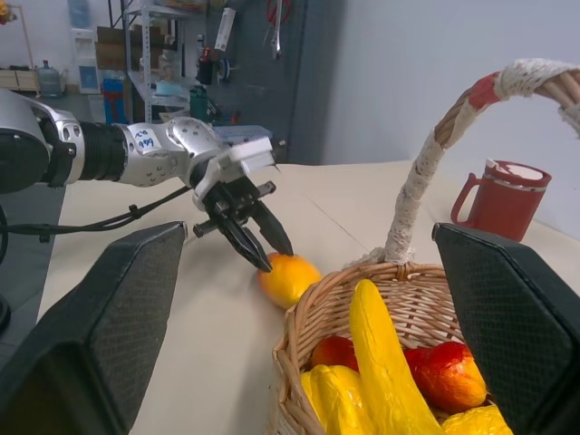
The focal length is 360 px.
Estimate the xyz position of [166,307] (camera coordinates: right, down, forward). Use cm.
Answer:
(-2.9, 2.2, 8.7)

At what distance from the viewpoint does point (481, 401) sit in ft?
0.85

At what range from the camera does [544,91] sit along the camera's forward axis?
0.528 feet

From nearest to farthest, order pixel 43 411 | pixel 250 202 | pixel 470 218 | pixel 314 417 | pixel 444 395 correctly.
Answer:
1. pixel 43 411
2. pixel 314 417
3. pixel 444 395
4. pixel 250 202
5. pixel 470 218

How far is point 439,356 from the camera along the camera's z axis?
10.84 inches

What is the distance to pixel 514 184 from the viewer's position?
1.739 ft

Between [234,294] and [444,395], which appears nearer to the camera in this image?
[444,395]

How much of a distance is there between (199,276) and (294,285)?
12.7cm

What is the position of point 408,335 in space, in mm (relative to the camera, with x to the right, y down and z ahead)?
(109, 106, 315)

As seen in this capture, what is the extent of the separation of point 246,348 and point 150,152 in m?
0.21

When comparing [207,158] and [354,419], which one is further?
[207,158]

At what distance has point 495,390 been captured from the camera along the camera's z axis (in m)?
0.07

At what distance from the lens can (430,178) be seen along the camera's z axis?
24.6cm

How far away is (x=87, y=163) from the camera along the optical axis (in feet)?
1.02

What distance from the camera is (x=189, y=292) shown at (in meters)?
0.38

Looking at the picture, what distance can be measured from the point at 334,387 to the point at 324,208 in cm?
40.9

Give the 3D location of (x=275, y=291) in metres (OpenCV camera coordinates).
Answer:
(-0.010, 0.073, 0.348)

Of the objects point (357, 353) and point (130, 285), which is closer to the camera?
point (130, 285)

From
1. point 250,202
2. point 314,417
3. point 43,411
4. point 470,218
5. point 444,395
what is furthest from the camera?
point 470,218

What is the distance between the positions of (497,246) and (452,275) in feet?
0.07

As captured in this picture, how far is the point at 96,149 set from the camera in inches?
12.29

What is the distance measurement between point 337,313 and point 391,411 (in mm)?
87
